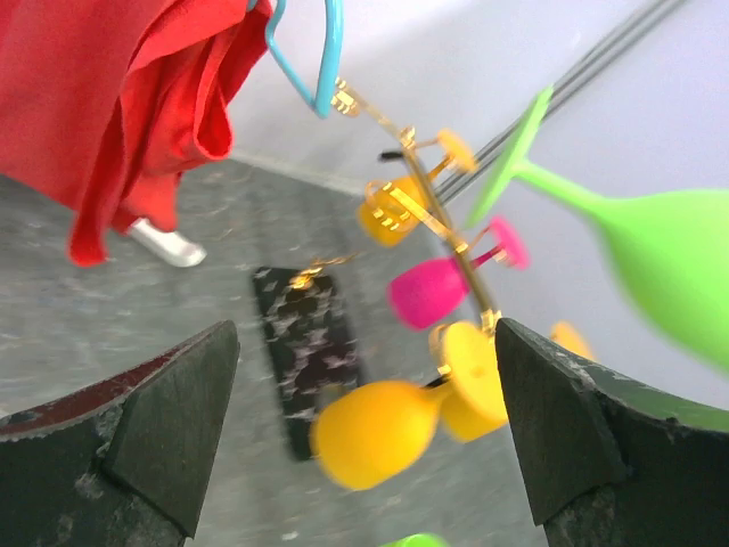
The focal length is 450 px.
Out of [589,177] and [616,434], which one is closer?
[616,434]

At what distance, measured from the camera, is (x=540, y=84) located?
817mm

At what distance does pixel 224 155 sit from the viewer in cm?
30.3

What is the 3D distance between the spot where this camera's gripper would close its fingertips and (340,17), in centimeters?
18.0

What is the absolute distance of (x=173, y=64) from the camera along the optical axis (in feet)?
0.904

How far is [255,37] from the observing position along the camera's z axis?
0.915 feet

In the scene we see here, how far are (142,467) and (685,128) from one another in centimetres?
85.2

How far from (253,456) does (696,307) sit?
0.447 metres

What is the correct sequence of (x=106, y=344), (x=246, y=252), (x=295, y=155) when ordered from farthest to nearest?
(x=295, y=155), (x=246, y=252), (x=106, y=344)

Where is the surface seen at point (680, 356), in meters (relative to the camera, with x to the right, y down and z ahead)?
(0.465, 0.125, 0.662)

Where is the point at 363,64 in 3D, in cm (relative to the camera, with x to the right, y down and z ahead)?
(-1.1, -30.7, 65.3)

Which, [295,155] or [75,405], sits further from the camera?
[295,155]

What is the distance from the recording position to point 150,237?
0.532 m

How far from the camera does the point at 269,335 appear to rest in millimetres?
574

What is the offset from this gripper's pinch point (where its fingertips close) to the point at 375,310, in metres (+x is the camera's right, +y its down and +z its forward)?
(0.009, 0.044, 0.597)

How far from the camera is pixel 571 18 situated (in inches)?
27.72

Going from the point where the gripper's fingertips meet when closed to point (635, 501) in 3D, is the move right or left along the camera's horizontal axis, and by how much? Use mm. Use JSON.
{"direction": "right", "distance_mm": 45}

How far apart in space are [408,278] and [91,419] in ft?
1.670

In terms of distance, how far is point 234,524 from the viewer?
1.453 ft

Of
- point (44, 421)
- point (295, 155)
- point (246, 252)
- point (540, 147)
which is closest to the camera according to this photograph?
point (44, 421)

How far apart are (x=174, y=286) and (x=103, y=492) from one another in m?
0.503

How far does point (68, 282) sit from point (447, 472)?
21.79 inches

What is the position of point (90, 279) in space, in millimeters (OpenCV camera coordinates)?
(-306, 8, 480)

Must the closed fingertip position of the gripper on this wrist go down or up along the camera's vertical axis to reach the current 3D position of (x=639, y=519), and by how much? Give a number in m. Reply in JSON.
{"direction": "down", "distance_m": 0.021}

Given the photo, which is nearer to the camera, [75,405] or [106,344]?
[75,405]

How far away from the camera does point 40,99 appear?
0.344 m

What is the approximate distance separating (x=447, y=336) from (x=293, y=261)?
41.6 centimetres
